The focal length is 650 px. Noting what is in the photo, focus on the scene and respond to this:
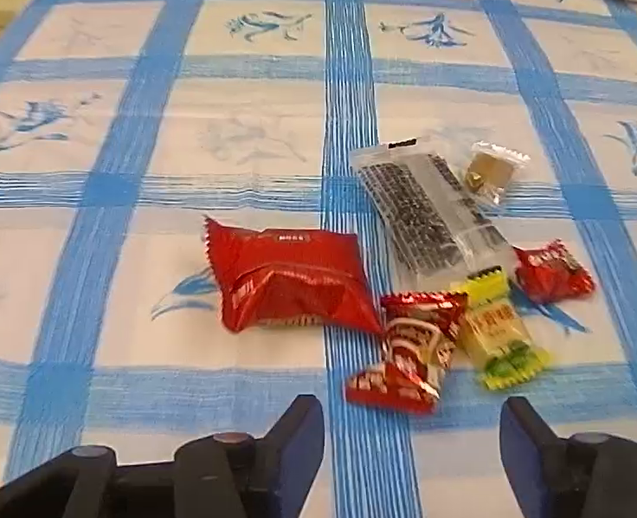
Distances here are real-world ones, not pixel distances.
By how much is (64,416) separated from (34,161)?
0.154m

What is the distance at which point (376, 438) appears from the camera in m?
0.219

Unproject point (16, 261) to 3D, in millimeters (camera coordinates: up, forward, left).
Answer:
(-1, 269, 137)

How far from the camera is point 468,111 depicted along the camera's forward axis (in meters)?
0.359

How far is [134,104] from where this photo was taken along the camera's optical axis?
13.85 inches

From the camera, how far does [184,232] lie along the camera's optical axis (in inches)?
11.26

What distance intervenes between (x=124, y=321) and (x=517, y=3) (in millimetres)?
393

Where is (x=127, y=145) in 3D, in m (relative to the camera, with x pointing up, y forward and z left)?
(0.058, 0.326, 0.101)

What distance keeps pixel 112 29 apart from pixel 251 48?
10.4cm

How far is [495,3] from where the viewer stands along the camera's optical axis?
466mm

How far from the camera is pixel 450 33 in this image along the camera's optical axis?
0.422 m

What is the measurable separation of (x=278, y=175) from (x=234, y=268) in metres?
0.092

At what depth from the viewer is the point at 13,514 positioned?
7.9cm

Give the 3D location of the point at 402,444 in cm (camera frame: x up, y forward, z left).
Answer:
(-6.5, 21.7, -2.8)

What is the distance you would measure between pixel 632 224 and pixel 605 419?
122mm

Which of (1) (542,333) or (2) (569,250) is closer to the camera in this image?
(1) (542,333)

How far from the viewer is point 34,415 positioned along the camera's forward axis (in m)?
0.219

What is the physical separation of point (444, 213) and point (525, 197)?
0.220 feet

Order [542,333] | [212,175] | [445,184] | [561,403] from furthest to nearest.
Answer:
[212,175] > [445,184] > [542,333] > [561,403]

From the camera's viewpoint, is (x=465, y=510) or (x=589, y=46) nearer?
(x=465, y=510)

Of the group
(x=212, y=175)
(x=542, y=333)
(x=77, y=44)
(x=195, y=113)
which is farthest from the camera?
(x=77, y=44)

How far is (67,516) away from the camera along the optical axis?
77mm

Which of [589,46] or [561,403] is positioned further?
[589,46]
